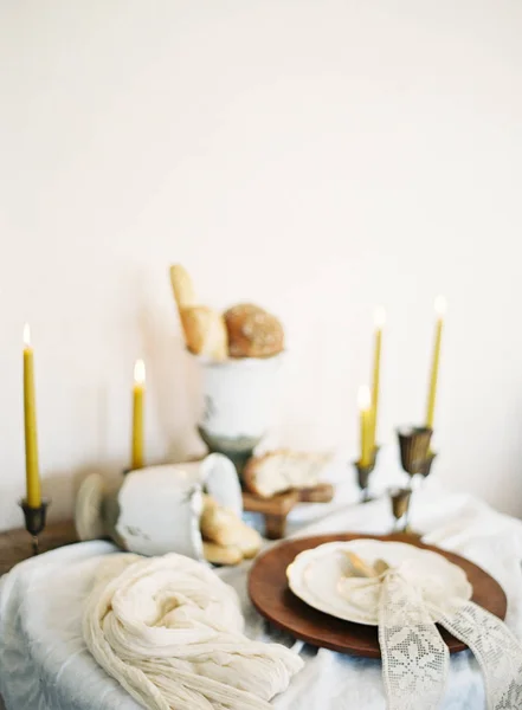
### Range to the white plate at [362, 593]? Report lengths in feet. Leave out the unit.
4.3

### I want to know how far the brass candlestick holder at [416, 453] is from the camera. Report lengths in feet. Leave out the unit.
5.4

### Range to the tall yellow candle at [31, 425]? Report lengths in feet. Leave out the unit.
4.7

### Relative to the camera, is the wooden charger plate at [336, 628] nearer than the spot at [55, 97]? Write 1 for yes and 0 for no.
1

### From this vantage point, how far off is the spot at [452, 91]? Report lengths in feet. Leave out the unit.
6.6

